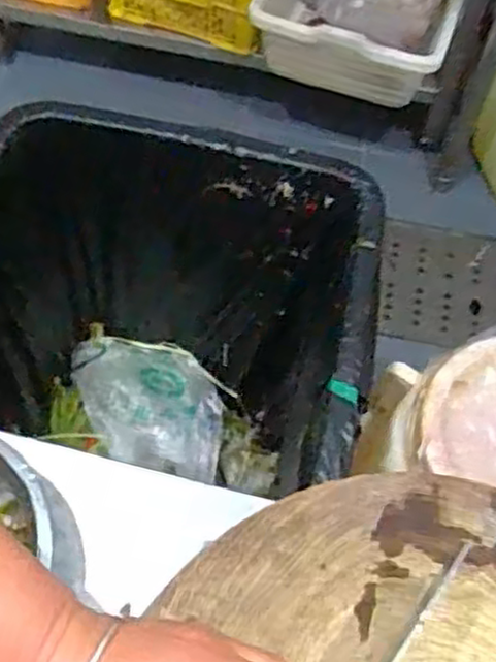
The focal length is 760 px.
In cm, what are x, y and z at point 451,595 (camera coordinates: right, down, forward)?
(12.0, 15.6, 44.8)

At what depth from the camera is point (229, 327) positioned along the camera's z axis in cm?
110.4

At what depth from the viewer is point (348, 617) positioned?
440 millimetres

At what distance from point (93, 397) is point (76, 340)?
0.086 meters

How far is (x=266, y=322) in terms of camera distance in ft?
3.528

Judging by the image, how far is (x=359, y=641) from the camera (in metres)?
0.433

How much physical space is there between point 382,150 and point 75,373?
91.7 cm

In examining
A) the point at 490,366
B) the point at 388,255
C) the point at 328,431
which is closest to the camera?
the point at 328,431

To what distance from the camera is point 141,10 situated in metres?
1.592

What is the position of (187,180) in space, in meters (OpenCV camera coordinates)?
(-0.071, -0.177, 0.889)

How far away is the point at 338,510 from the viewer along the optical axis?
1.526 ft

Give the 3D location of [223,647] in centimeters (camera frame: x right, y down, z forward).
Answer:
(-1.2, 15.8, 37.9)

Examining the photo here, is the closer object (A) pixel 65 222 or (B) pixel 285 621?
(B) pixel 285 621

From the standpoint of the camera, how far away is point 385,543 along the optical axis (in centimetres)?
45.9

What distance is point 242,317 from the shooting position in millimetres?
1080

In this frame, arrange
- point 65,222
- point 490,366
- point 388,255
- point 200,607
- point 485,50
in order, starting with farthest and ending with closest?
point 388,255 → point 485,50 → point 65,222 → point 490,366 → point 200,607

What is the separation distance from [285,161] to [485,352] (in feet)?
0.985

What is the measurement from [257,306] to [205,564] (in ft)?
2.088

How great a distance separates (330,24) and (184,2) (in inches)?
12.93

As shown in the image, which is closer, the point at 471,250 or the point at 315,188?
the point at 315,188

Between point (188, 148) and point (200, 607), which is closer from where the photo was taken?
point (200, 607)

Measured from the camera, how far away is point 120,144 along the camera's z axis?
0.873m
